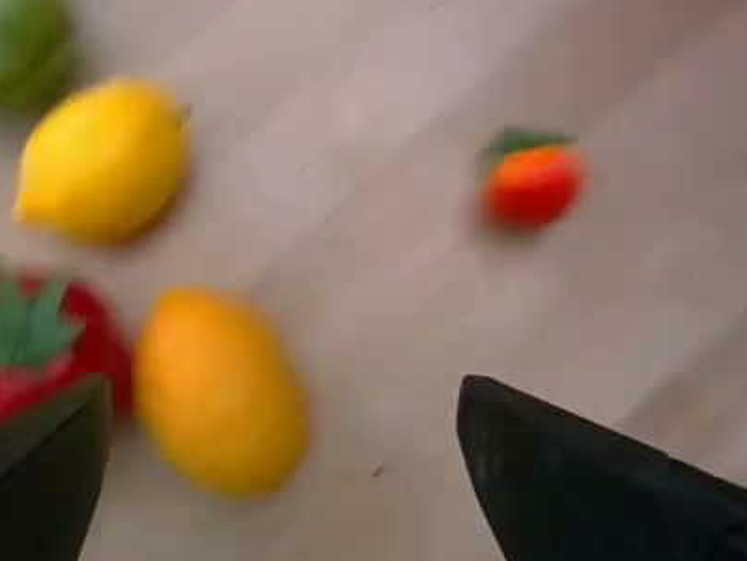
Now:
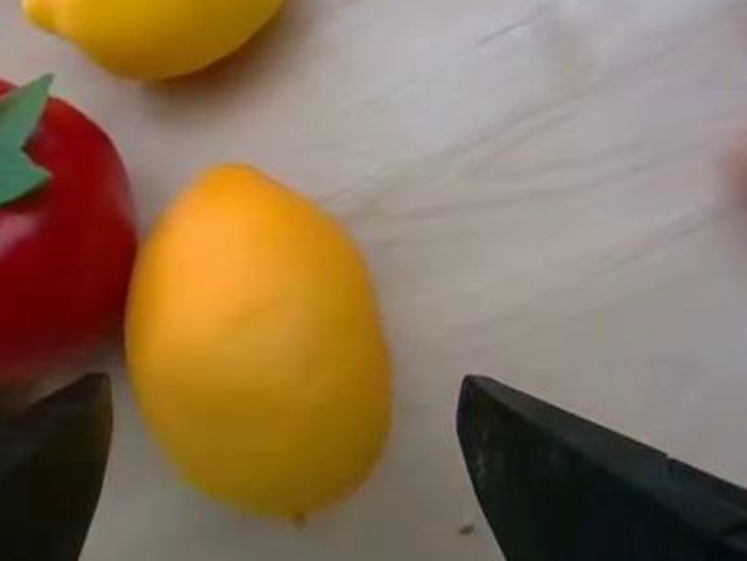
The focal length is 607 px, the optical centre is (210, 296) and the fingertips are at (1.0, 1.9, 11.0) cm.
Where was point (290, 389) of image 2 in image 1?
[248, 421]
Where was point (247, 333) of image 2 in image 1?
[214, 395]
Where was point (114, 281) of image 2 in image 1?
[120, 378]
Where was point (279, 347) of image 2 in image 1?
[236, 400]
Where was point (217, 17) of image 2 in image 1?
[146, 195]
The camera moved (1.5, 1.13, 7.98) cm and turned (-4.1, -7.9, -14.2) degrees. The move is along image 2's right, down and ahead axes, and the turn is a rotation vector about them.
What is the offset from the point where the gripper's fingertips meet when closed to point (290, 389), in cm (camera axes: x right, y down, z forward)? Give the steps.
Match in image 1: (248, 421)
Lens distortion: small, but the parallax is too slight for a reliable depth
Depth by eye ~ 11.3 cm
Right of the camera = (x - centre x) * depth / focal length = (290 - 210) * 11.3 / 607 = 1.5 cm
Down from the camera = (y - centre y) * depth / focal length = (389 - 296) * 11.3 / 607 = 1.7 cm
From the fingertips = (right, down, depth) - fingertips = (1.5, 1.7, 11.3) - (1.0, 1.9, 11.0) = (0.5, -0.2, 0.3) cm
Between the fingers? yes
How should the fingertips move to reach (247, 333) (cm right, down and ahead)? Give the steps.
Match in image 1: (214, 395)
Lens distortion: small
With the camera's turn undone = (214, 395) rotated by (4.1, 7.9, 14.2) degrees = (278, 360)
Parallax in x = 278 - 247 = 31 px
Pixels from centre = 278 - 210 = 68 px
Depth = (focal length * move right - pixels from centre * move ahead) / parallax = (607 * 1.5 - 68 * 7.98) / 31 = (910.5 - 542.64) / 31 = 367.86 / 31 = 11.9 cm
Right of the camera = (x - centre x) * depth / focal length = (247 - 210) * 11.9 / 607 = 0.7 cm
Down from the camera = (y - centre y) * depth / focal length = (333 - 296) * 11.9 / 607 = 0.7 cm
From the fingertips = (right, down, depth) - fingertips = (0.7, 0.7, 11.9) - (1.0, 1.9, 11.0) = (-0.3, -1.2, 0.9) cm
Between the fingers? maybe
